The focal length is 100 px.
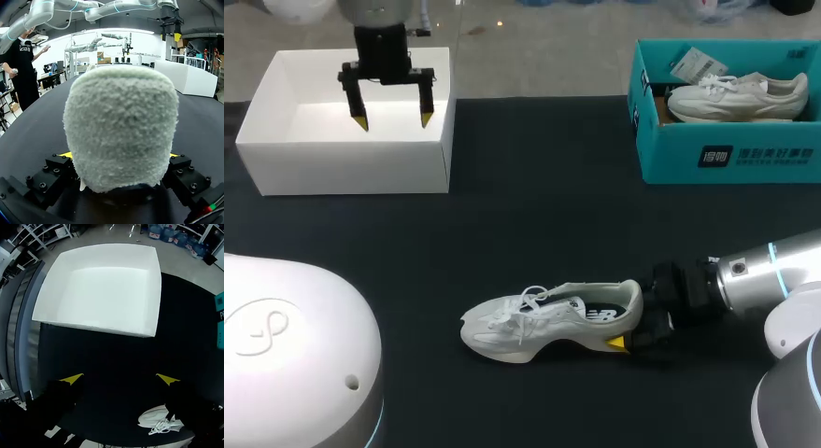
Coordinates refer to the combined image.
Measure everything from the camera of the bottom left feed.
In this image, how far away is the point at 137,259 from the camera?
29.0cm

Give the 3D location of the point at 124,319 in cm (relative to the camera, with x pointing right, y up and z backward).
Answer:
(4.4, 5.7, -34.7)

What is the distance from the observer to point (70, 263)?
1.127ft

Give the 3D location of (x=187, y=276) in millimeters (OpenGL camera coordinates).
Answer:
(358, 298, -313)

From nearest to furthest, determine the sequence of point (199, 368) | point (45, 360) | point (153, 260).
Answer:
point (153, 260)
point (199, 368)
point (45, 360)

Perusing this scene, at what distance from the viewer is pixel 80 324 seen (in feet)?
1.219

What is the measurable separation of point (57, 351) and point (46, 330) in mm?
121

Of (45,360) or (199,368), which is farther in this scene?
(45,360)

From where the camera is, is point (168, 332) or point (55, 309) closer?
point (168, 332)

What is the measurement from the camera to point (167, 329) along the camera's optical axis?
1.058ft

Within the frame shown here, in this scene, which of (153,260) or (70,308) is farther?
(70,308)

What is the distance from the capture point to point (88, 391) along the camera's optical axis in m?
0.353

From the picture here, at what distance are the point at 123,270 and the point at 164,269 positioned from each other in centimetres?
19.7

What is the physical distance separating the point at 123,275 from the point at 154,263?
156 mm

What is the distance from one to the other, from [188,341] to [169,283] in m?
0.263

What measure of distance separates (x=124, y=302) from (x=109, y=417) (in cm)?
49.4

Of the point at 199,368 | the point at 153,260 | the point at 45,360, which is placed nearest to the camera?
the point at 153,260

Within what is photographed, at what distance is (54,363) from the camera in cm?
38.4

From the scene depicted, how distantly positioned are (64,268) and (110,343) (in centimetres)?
39.8

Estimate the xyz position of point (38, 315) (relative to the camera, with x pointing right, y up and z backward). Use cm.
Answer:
(-26.4, 7.5, -27.5)

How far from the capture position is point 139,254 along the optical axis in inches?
10.39

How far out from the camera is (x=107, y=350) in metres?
0.351

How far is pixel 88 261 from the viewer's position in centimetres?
34.0
